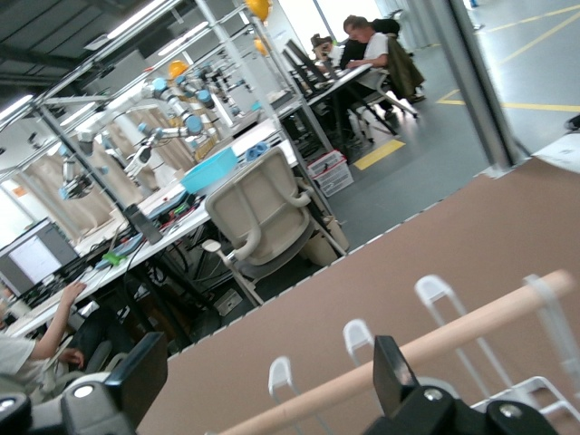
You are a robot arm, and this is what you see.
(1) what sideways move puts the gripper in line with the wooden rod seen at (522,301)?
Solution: 134 mm right.
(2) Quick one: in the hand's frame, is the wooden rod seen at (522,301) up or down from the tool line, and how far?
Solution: 17 mm up.
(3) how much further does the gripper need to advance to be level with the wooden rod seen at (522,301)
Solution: 26 mm.
